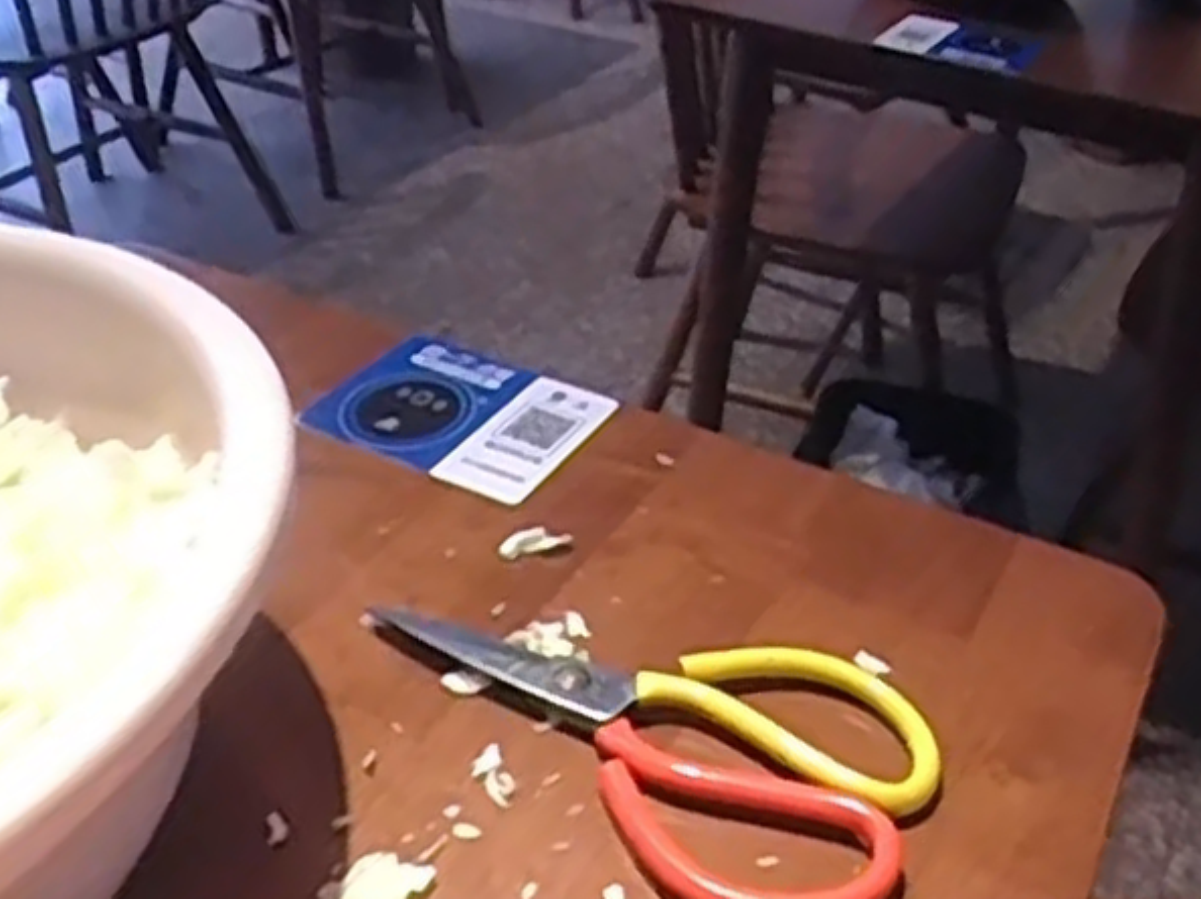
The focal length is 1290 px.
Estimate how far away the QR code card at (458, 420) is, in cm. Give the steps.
Edge pixels: (299, 420), (617, 402)
Real size ~ 15.2 cm
Apparent size = sqrt((617 - 299)**2 + (420 - 402)**2) = 319 px
Distance from the camera = focal length * real size / apparent size = 1290 * 15.2 / 319 = 61.5 cm
